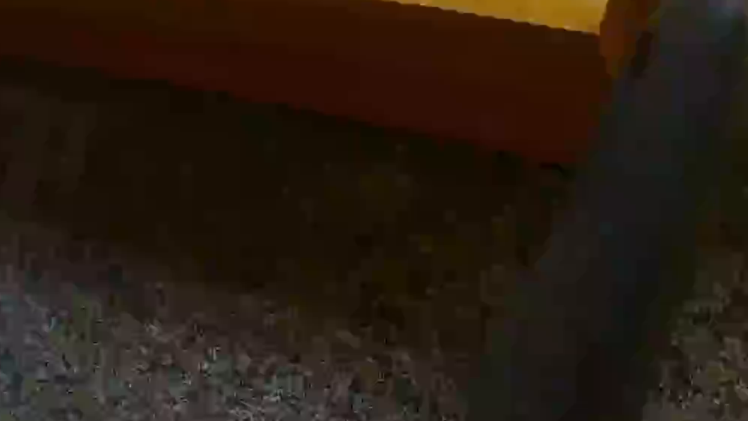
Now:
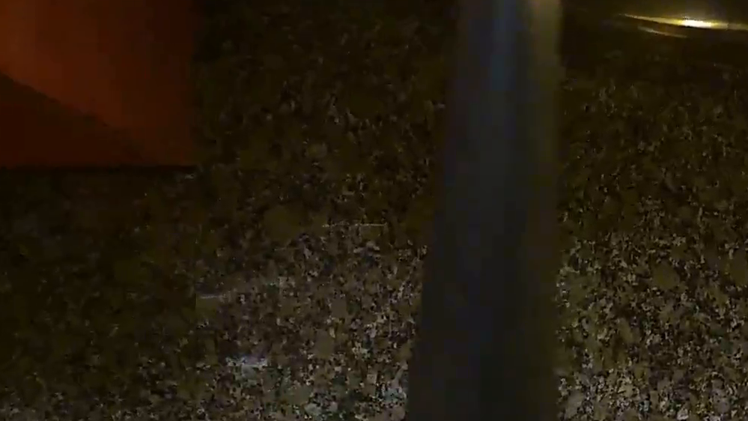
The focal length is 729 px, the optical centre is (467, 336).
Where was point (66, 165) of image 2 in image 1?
[516, 153]
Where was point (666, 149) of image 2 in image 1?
out of view
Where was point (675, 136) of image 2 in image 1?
out of view
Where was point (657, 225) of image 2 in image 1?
out of view
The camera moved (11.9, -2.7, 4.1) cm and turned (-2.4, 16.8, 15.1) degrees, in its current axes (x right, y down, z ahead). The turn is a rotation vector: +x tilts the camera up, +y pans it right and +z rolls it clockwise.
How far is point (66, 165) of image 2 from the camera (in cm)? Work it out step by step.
In image 1: (516, 153)
Lens distortion: too large to triangulate
Depth by eye ≈ 49.0 cm
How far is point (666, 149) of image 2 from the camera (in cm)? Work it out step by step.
In image 1: out of view, so can't triangulate
Depth by eye ≈ 51.6 cm
